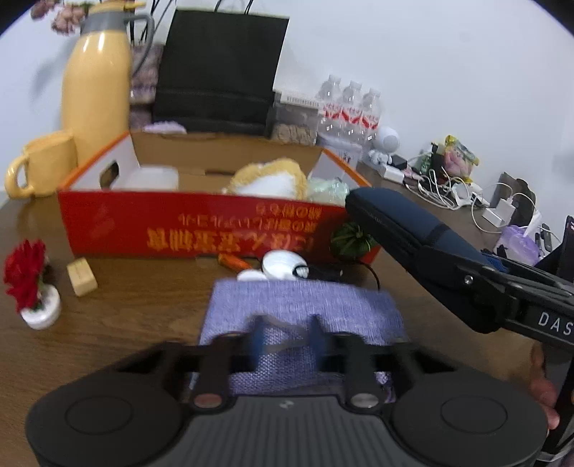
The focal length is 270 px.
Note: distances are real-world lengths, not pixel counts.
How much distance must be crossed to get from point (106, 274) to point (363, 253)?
25.9cm

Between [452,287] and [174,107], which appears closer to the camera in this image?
[452,287]

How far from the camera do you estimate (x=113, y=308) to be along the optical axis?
0.175 meters

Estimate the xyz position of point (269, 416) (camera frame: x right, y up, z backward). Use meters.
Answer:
(-0.004, -0.036, -0.054)

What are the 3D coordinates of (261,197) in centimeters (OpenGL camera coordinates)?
(-2.1, 5.0, -21.2)

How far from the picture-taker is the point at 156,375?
67 mm

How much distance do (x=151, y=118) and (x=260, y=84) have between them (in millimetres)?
258

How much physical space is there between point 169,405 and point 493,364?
310mm

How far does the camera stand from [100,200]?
0.576 feet

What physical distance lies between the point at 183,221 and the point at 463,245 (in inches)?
8.27

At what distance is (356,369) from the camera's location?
2.99 inches

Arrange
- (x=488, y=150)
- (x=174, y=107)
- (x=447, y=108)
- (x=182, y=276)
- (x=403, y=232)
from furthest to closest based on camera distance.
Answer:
(x=488, y=150) → (x=447, y=108) → (x=174, y=107) → (x=182, y=276) → (x=403, y=232)

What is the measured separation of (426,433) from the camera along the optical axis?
0.044 m

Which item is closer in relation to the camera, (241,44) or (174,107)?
(241,44)

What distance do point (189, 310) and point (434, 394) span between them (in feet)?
0.592

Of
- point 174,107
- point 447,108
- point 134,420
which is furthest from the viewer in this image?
point 447,108

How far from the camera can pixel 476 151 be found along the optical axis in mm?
799

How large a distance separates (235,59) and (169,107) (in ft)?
0.578

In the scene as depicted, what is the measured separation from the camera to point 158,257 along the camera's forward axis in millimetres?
230

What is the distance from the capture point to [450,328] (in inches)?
9.64

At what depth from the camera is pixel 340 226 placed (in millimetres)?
251

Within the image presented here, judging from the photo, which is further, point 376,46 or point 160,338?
point 376,46

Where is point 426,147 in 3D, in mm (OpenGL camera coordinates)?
(475, 383, -766)
